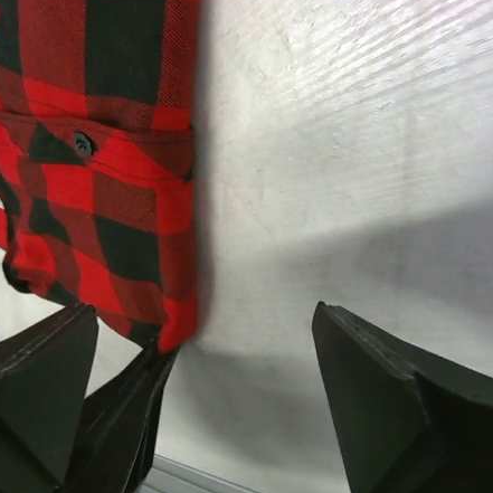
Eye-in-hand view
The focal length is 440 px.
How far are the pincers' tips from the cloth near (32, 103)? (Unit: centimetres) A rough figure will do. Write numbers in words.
fourteen centimetres
